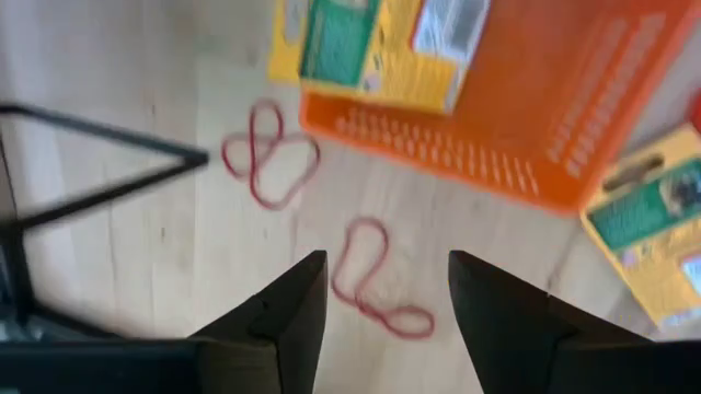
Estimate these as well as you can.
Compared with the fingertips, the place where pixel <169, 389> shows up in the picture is lower.
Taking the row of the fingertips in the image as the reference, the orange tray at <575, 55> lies above it.
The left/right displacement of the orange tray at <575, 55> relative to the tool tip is 11.3 cm right.
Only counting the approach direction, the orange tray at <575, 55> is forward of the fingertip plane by 11.6 cm.
